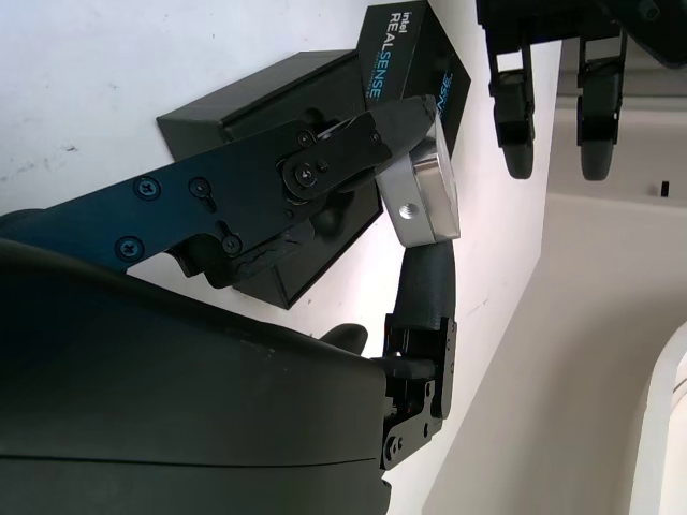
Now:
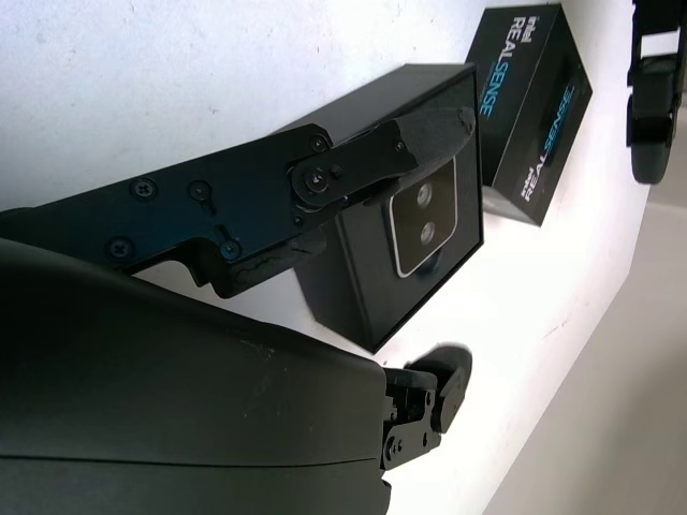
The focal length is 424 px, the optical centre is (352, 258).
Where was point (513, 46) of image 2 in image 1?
[393, 37]
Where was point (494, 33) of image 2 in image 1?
[376, 27]
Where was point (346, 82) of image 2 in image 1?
[243, 66]
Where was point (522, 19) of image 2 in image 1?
[398, 15]
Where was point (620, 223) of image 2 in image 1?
[525, 209]
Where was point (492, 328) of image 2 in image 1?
hidden
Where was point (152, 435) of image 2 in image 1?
on the gripper
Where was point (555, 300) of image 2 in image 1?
[472, 281]
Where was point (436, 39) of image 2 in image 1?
[325, 31]
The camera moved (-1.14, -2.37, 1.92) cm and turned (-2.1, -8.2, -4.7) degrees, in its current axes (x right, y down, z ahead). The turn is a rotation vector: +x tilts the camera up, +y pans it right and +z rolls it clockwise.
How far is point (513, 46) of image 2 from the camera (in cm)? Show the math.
Match in image 1: (393, 37)
Lens distortion: small
With the camera's turn undone = (393, 37) rotated by (2.1, 8.2, 4.7) degrees = (477, 17)
Shift in x = 477 - 513 = -36 px
Pixels from centre = 477 - 352 = 125 px
Depth = (focal length × move right - pixels from centre × move ahead) / shift = (424 × (-1.14) - 125 × 1.92) / (-36) = (-483.36 - 240) / (-36) = -723.36 / (-36) = 20.1 cm
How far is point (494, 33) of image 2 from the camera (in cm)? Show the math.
Match in image 1: (376, 27)
Lens distortion: small
With the camera's turn undone = (376, 27) rotated by (2.1, 8.2, 4.7) degrees = (459, 6)
Shift in x = 459 - 494 = -35 px
Pixels from centre = 459 - 352 = 107 px
Depth = (focal length × move right - pixels from centre × move ahead) / shift = (424 × (-1.14) - 107 × 1.92) / (-35) = (-483.36 - 205.44) / (-35) = -688.8 / (-35) = 19.7 cm
